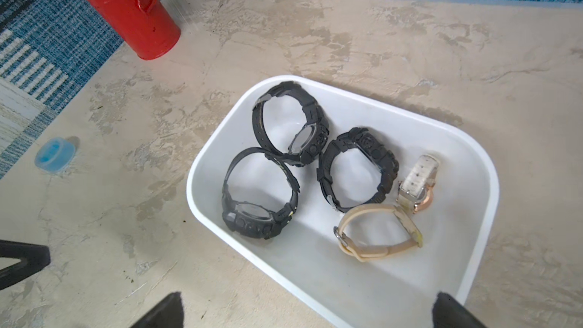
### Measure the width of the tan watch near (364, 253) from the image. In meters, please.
0.065 m

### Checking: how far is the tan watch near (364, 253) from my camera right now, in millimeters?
231 mm

